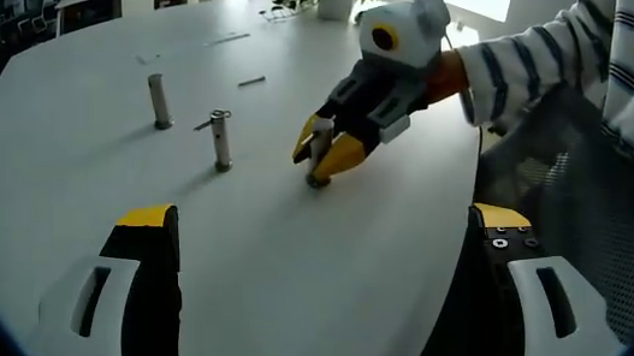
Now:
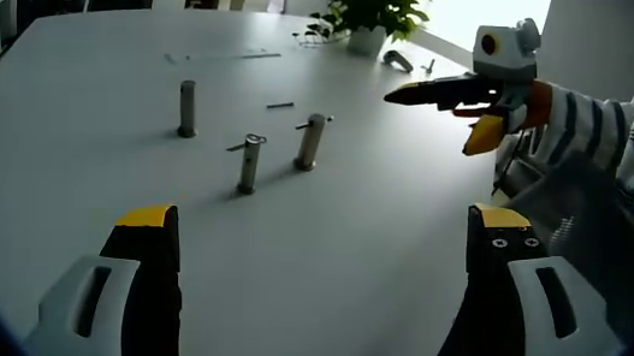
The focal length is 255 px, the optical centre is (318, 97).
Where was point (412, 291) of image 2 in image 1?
[406, 245]
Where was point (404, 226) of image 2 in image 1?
[390, 179]
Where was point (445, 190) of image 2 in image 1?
[431, 138]
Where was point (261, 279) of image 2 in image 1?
[248, 252]
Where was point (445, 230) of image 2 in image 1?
[435, 177]
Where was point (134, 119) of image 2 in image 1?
[114, 124]
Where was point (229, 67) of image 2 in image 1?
[201, 56]
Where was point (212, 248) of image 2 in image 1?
[198, 229]
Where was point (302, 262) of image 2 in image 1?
[287, 229]
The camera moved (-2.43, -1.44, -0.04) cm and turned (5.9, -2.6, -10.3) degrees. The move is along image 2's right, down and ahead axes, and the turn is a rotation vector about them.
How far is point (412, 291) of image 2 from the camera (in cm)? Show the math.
In image 1: (406, 245)
Lens distortion: too large to triangulate
Estimated depth ≈ 16.3 cm
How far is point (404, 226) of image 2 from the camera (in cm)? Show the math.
In image 1: (390, 179)
Lens distortion: too large to triangulate
Estimated depth ≈ 23.8 cm
